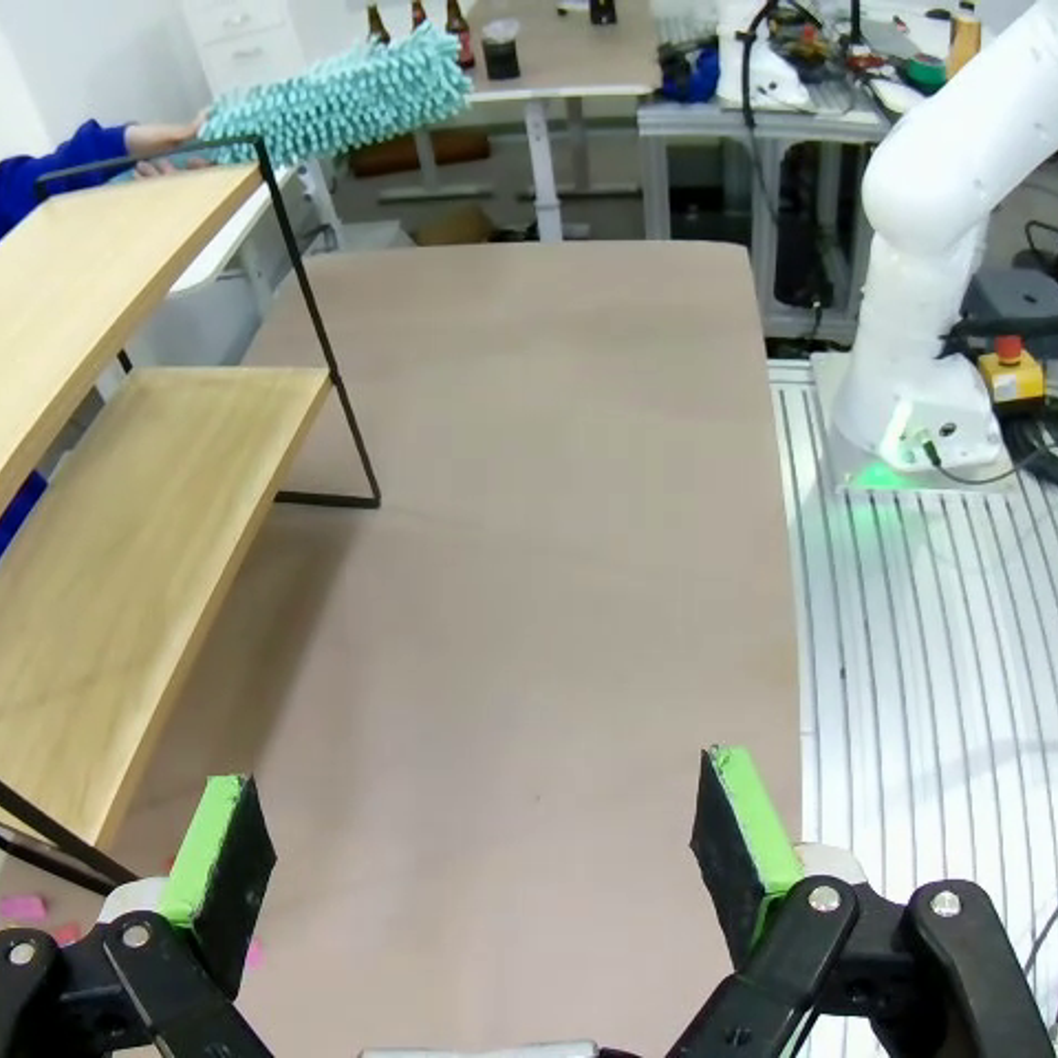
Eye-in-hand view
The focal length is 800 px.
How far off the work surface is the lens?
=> 52.8 centimetres
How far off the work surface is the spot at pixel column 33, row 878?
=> 0.0 centimetres
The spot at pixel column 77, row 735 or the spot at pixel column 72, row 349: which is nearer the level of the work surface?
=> the spot at pixel column 77, row 735
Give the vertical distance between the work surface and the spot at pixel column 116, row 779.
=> 15.9 centimetres
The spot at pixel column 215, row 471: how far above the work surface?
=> 16.0 centimetres
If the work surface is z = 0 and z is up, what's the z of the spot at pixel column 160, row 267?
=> 33.8 centimetres
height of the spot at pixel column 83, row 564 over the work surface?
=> 16.0 centimetres
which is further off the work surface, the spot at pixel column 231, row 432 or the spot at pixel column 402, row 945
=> the spot at pixel column 231, row 432
